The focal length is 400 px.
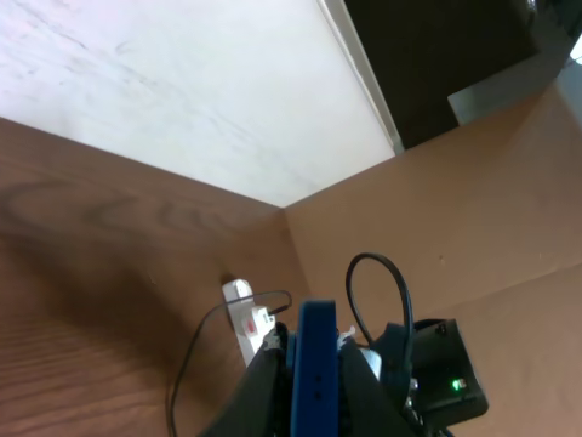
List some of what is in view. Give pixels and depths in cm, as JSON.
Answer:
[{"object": "phone", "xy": [315, 363], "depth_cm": 7.5}]

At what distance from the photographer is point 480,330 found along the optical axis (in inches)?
34.81

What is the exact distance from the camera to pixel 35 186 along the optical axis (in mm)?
449

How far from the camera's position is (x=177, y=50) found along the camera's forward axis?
0.44 meters

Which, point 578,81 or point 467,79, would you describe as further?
point 578,81

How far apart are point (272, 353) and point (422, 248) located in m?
0.94

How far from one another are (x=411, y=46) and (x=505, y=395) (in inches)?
30.35

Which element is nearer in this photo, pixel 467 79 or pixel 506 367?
pixel 506 367

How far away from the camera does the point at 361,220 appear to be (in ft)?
3.41

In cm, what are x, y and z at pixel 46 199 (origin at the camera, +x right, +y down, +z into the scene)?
(-27.3, -2.1, 45.6)

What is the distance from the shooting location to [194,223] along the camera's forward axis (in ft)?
2.33

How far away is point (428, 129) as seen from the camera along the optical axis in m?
0.99

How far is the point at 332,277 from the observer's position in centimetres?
105.4

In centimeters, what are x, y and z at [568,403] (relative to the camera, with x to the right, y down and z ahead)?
(59.1, 39.5, 79.6)

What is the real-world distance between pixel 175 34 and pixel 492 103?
81.1 cm

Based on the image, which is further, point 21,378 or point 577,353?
point 577,353

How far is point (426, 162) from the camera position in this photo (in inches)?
38.74

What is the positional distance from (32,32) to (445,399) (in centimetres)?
45.7
